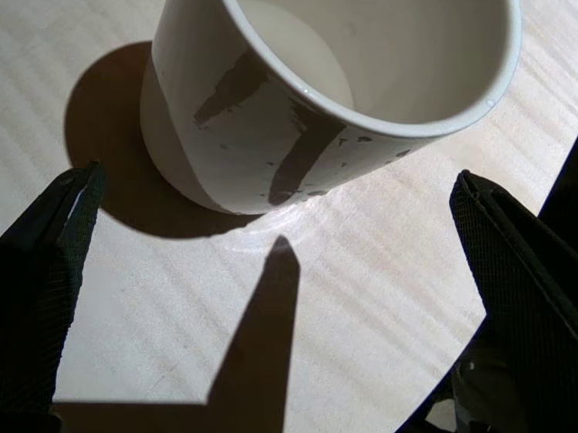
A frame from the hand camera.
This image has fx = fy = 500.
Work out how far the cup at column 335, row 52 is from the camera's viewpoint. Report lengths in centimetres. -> Its depth is about 17.1 centimetres.
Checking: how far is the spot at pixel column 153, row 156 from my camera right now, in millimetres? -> Roughly 167 millimetres from the viewpoint.
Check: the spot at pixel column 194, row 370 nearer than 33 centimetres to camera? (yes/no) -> yes
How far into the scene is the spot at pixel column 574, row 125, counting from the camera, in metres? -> I'd say 0.281 metres.
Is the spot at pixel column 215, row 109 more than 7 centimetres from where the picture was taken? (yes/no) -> yes
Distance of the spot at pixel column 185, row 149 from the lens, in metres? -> 0.140 metres or so.
